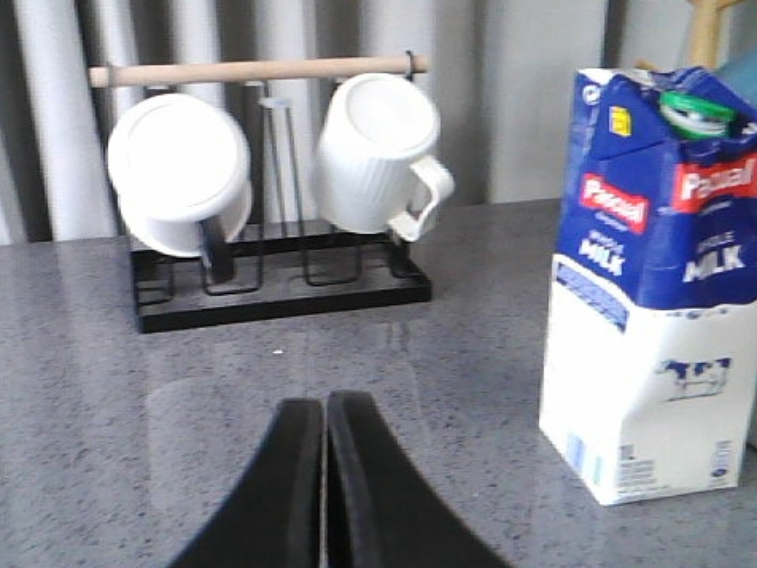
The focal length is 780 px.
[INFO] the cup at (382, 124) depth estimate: 52 cm.
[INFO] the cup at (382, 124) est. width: 9 cm.
